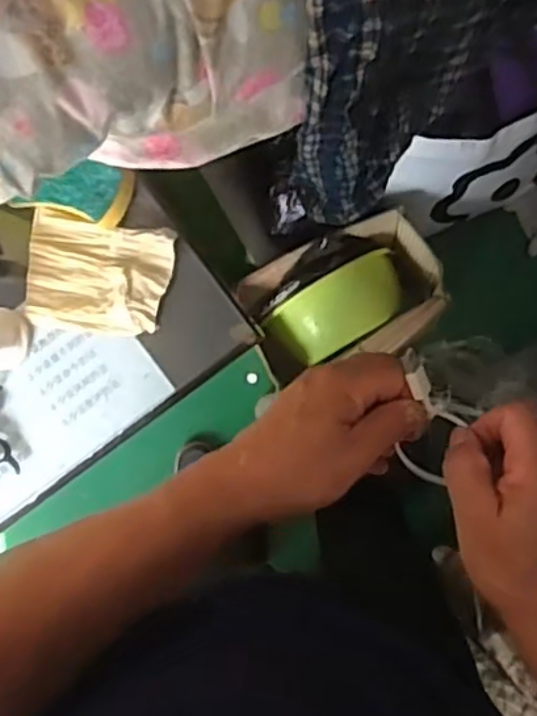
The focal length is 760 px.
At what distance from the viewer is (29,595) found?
15.48 inches

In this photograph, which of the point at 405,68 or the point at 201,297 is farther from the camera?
the point at 201,297

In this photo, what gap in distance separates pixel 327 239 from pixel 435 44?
72.7 cm

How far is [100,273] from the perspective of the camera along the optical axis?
2.197 ft

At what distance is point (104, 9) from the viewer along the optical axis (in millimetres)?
398

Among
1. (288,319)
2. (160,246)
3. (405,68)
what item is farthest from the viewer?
(288,319)

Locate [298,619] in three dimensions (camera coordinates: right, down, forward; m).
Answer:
(0.018, 0.156, 0.448)

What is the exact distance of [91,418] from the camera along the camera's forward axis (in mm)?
684

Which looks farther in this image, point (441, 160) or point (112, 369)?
point (441, 160)

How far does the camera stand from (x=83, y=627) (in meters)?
0.40

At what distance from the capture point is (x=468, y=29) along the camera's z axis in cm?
47.5

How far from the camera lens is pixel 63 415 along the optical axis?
68.5cm

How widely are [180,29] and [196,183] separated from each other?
31.45 inches

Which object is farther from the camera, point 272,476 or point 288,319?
point 288,319

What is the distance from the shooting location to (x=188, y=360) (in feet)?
2.21

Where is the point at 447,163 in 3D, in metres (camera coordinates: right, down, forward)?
(0.275, -0.297, 1.186)

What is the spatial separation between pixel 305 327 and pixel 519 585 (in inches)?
34.50

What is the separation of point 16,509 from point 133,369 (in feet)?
0.54

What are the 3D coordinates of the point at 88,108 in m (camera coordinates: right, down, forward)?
(-0.094, -0.131, 0.415)

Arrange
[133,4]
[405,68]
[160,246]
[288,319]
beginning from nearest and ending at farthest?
1. [133,4]
2. [405,68]
3. [160,246]
4. [288,319]

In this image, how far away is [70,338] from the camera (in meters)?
0.68

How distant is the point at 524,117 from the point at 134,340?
0.76 metres

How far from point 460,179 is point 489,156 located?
5.6 cm
